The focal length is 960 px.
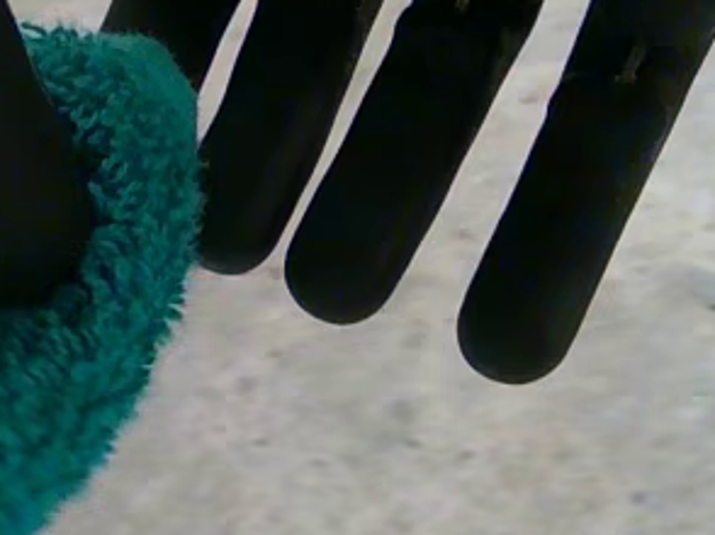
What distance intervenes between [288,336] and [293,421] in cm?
5.7

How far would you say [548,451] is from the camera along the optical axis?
588 millimetres

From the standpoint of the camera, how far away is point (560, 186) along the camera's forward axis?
12.8cm

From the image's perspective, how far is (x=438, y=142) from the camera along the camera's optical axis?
0.136 meters

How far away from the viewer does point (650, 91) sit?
0.423 ft

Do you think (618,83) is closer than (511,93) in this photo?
Yes

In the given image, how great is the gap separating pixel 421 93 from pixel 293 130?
0.72 inches

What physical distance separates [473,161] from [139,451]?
0.295 m

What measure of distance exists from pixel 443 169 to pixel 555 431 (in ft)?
1.568

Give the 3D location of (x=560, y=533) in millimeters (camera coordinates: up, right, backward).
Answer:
(-156, 118, -572)

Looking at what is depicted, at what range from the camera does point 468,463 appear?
23.36 inches

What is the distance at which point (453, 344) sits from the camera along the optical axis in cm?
61.7

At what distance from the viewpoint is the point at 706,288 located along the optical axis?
1.969 ft

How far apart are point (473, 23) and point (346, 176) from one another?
2.7 cm

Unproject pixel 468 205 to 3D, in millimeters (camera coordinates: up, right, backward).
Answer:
(39, 70, -644)

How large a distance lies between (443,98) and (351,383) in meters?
0.496

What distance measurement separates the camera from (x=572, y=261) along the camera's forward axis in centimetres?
12.7

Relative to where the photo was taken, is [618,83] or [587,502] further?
[587,502]

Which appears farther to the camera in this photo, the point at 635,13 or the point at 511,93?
the point at 511,93

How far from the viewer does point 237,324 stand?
648 millimetres

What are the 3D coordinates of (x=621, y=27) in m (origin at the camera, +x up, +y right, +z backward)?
(0.030, 0.032, -0.128)
